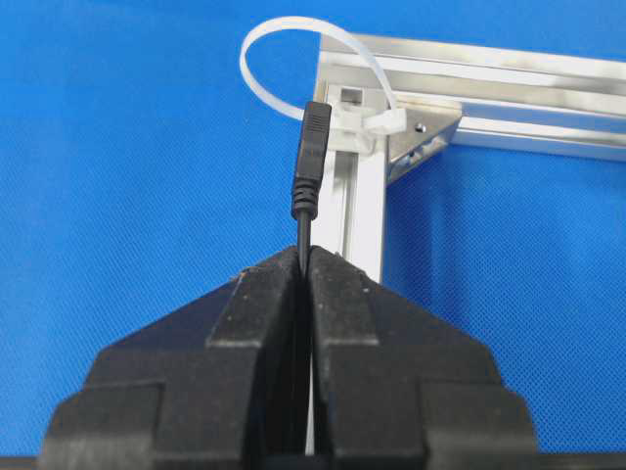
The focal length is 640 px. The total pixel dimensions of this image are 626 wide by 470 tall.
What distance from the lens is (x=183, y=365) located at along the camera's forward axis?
77mm

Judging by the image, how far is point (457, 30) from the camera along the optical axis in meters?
0.306

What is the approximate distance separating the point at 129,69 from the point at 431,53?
133 millimetres

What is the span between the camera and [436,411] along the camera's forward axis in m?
0.071

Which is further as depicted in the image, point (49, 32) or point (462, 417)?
point (49, 32)

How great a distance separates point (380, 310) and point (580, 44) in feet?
0.852

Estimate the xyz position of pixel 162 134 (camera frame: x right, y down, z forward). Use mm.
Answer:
(-62, -46, 268)

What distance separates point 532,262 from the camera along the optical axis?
24.7 centimetres

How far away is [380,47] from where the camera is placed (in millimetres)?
254

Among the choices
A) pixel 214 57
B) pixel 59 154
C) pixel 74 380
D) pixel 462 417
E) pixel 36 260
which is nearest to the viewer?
pixel 462 417

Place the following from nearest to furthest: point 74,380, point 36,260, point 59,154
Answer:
1. point 74,380
2. point 36,260
3. point 59,154

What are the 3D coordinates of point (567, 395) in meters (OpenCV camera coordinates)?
(0.091, 0.053, 0.222)

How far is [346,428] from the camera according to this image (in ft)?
0.224

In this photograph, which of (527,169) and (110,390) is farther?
(527,169)

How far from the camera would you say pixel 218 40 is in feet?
0.968

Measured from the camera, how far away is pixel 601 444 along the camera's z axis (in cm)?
21.5

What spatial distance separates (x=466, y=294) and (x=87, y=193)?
0.502 ft

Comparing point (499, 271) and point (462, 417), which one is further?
point (499, 271)

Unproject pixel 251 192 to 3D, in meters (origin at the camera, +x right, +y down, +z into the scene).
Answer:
(-0.023, -0.021, 0.257)

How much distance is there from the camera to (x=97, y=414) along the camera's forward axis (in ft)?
0.224

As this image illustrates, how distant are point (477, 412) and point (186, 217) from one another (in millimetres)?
194

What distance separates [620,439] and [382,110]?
0.143 meters

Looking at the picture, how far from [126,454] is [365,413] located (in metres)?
0.026
